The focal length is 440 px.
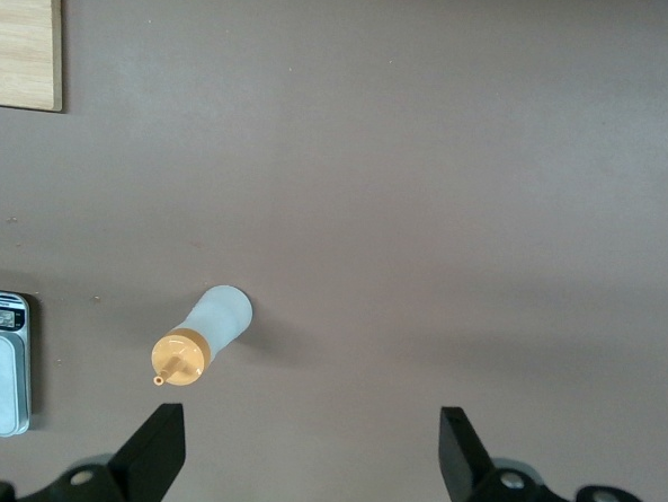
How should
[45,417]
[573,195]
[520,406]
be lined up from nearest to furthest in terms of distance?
[573,195]
[520,406]
[45,417]

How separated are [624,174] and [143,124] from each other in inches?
23.20

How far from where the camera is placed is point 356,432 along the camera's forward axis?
59.7 cm

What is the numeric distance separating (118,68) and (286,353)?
0.412 meters

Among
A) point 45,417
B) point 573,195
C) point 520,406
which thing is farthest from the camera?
point 45,417

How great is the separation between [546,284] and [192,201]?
1.514 ft

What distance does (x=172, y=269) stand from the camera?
57.3cm

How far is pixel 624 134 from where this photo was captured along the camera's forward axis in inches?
19.92

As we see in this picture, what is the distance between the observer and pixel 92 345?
601 mm

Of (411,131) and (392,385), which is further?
(392,385)

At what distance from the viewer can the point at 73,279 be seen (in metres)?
0.585

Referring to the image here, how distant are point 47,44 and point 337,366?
527 mm

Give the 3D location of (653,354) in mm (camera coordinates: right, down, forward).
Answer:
(416, 135, 550)

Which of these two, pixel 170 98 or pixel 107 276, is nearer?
pixel 170 98

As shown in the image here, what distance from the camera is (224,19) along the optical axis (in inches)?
20.25

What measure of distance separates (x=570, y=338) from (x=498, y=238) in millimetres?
166

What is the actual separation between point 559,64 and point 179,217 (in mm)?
493

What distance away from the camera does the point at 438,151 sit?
0.524 metres

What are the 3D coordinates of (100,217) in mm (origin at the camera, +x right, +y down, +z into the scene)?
(-301, -43, 568)

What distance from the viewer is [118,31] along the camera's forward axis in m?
0.525

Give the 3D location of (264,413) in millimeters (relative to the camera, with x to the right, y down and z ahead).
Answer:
(-96, 225, 601)

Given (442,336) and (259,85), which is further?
(442,336)

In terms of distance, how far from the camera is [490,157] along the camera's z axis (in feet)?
1.710
